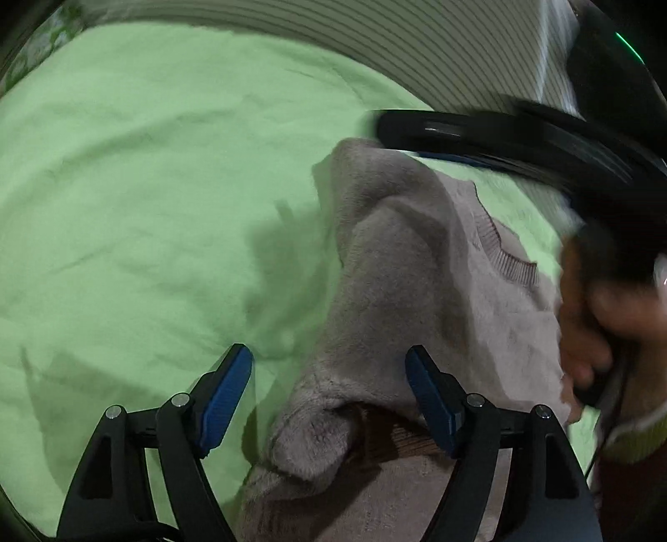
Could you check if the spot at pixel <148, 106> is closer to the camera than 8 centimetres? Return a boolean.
False
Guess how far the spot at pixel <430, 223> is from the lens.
Roughly 12.9 centimetres.
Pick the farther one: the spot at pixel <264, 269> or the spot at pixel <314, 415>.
The spot at pixel <264, 269> is further.
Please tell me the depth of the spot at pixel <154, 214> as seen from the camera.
Around 10.1 centimetres.
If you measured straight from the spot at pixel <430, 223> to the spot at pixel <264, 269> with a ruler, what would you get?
Approximately 9.0 centimetres.
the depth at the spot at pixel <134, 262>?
The spot at pixel <134, 262> sits about 9.1 centimetres away.
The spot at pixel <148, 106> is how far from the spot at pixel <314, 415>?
Roughly 20.1 centimetres.
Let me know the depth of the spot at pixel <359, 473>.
10.0 centimetres or so.
